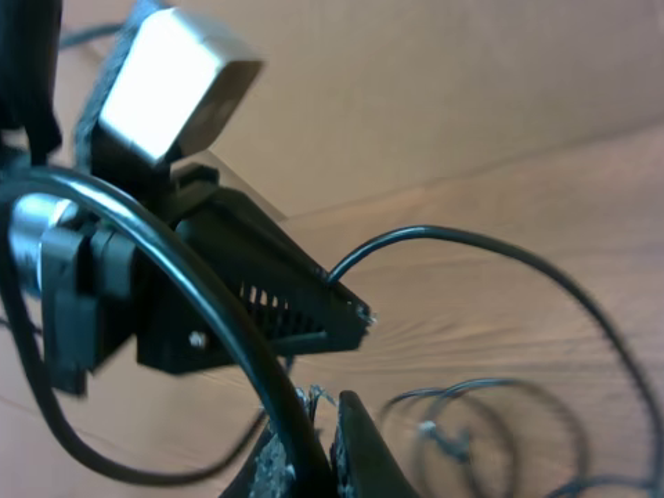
How much larger is the depth of the spot at pixel (581, 191) than that of the spot at pixel (216, 91) (centimetres)?
Depth difference is 36.6cm.
Please compare the spot at pixel (216, 109) and the spot at pixel (661, 275) and say which is nearer to the camera.
It's the spot at pixel (216, 109).
depth of the spot at pixel (36, 199)
(Unit: centimetres)
Roughly 16.2cm from the viewpoint.
The spot at pixel (512, 51) is how far from the camera (centimetres)?
About 49.0cm.
Find the depth of the spot at pixel (155, 271). (Unit: centimetres)
About 15.4cm from the camera.
